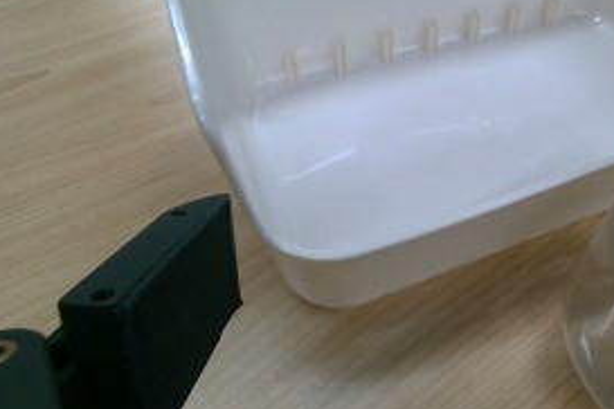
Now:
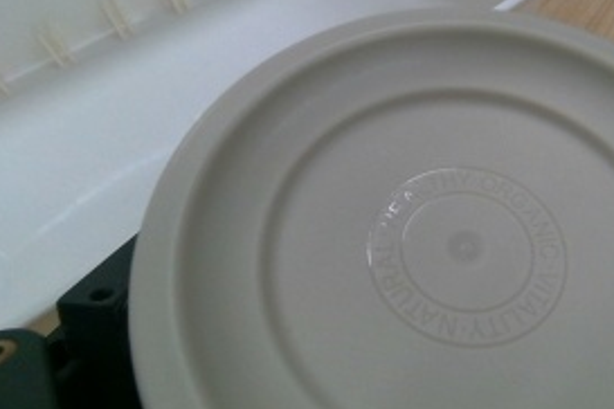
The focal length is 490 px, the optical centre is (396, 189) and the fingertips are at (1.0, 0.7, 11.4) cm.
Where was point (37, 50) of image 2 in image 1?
[374, 46]
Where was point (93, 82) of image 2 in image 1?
[404, 77]
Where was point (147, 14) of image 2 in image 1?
[451, 38]
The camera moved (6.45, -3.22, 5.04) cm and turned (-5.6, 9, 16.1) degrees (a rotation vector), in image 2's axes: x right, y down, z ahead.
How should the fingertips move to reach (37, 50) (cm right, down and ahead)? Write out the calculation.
Match in image 1: (374, 46)
Lens distortion: small
Corrected for the turn = (374, 46) rotated by (5.6, -9, -16.1) degrees = (246, 12)
Parallax in x = 246 - 37 = 209 px
Pixels from centre = 246 - 396 = -150 px
Depth = (focal length × move right - pixels from centre × move ahead) / parallax = (490 × 6.45 - (-150) × 5.04) / 209 = (3160.5 - (-756)) / 209 = 3916.5 / 209 = 18.7 cm
Right of the camera = (x - centre x) × depth / focal length = (37 - 396) × 18.7 / 490 = -13.7 cm
Down from the camera = (y - centre y) × depth / focal length = (50 - 189) × 18.7 / 490 = -5.3 cm
From the fingertips = (right, down, depth) - fingertips = (-13.7, -5.3, 18.7) - (1.0, 0.7, 11.4) = (-14.7, -6.0, 7.3) cm
If I closed now, would that point be between the fingertips? no
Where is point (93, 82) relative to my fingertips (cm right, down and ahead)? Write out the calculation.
Match in image 1: (404, 77)
Lens distortion: small
Corrected for the turn = (404, 77) rotated by (5.6, -9, -16.1) degrees = (287, 37)
Parallax in x = 287 - 93 = 194 px
Pixels from centre = 287 - 396 = -109 px
Depth = (focal length × move right - pixels from centre × move ahead) / parallax = (490 × 6.45 - (-109) × 5.04) / 194 = (3160.5 - (-549.36)) / 194 = 3709.86 / 194 = 19.1 cm
Right of the camera = (x - centre x) × depth / focal length = (93 - 396) × 19.1 / 490 = -11.8 cm
Down from the camera = (y - centre y) × depth / focal length = (82 - 189) × 19.1 / 490 = -4.2 cm
From the fingertips = (right, down, depth) - fingertips = (-11.8, -4.2, 19.1) - (1.0, 0.7, 11.4) = (-12.8, -4.9, 7.7) cm
If I closed now, would that point be between the fingertips? no
